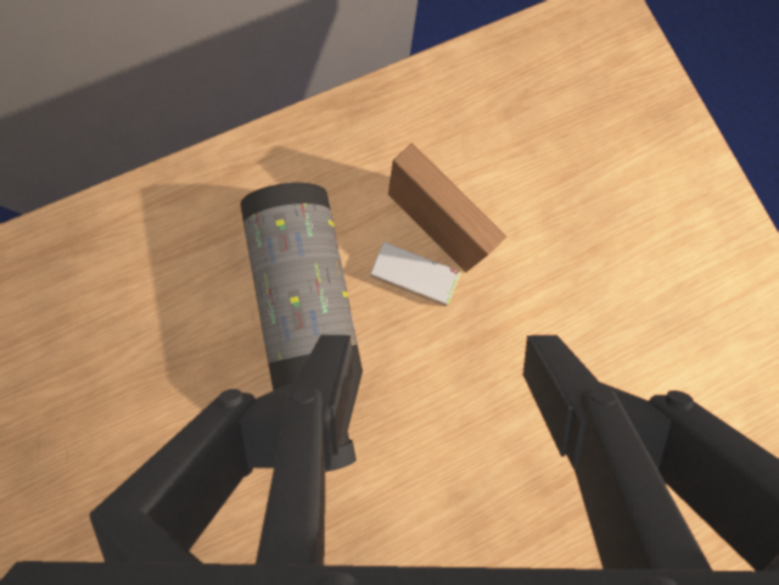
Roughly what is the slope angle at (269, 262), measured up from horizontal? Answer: 27 deg
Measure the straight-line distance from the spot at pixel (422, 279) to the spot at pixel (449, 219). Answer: 0.058 m
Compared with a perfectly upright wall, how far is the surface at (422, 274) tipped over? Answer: 90 deg
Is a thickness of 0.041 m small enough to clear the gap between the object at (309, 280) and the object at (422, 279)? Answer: Nope
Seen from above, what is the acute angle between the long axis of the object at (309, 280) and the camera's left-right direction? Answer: 78 deg
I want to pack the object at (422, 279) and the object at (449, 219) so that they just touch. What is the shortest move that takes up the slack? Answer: 0.006 m
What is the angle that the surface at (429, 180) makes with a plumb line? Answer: 90 deg
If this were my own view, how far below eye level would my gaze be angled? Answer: 82 deg
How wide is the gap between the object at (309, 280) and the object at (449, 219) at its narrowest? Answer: 0.046 m
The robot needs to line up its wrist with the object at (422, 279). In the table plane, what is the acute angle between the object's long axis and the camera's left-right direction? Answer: 21 deg
